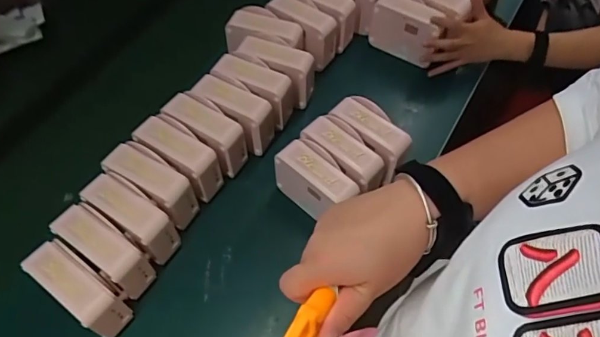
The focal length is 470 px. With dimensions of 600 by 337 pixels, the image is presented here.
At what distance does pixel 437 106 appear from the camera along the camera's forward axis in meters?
0.83

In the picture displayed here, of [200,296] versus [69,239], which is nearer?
[69,239]

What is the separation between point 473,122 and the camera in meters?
0.81

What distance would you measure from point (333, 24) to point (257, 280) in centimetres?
43.6

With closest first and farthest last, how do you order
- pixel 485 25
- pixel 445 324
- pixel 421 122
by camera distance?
pixel 445 324 → pixel 485 25 → pixel 421 122

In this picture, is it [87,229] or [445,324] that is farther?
[87,229]

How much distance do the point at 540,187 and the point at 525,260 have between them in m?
0.05

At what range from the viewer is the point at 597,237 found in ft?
0.68

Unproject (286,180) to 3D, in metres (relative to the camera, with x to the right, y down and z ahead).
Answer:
(-0.019, 0.017, 0.678)

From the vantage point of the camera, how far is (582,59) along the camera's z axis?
77.5cm

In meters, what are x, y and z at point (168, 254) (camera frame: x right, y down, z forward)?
(-0.184, 0.121, 0.659)

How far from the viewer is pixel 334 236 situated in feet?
1.14

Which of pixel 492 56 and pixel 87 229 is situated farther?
pixel 492 56

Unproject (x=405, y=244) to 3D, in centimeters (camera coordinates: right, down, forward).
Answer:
(7.8, 5.7, 34.5)

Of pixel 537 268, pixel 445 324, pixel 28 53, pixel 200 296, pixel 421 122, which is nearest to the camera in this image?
pixel 537 268

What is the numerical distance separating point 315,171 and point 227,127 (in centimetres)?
14.8

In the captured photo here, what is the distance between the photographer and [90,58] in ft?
3.76

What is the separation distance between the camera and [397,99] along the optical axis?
82.2cm

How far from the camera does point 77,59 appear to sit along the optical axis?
43.77 inches

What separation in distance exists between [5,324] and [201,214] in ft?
0.96

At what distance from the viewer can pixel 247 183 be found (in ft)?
2.42

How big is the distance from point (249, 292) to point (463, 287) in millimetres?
448

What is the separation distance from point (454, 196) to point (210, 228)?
42.0cm
